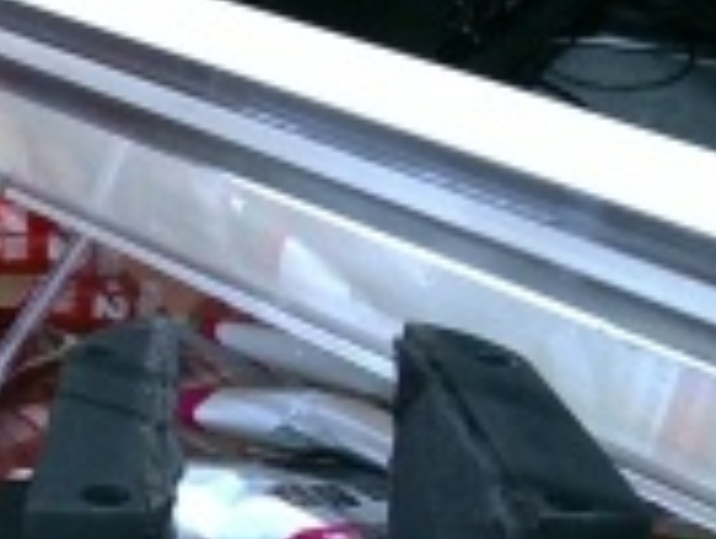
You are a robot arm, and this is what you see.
Would point (212, 471) be more than 8.7 cm from the camera in this shot? yes
What's the distance between point (201, 433) and point (2, 396)? Roughly is fine. approximately 4 cm
how far point (336, 433) from point (250, 396)
Roughly is fine. approximately 2 cm
Checking: how far is point (336, 433) from my camera right now? Roughly is fine. approximately 18 cm
Could you check if point (250, 396) is closer to the camera than 10 cm? no
Give me the direct distance from point (223, 342) to point (212, 471). Roughly is fine. approximately 4 cm
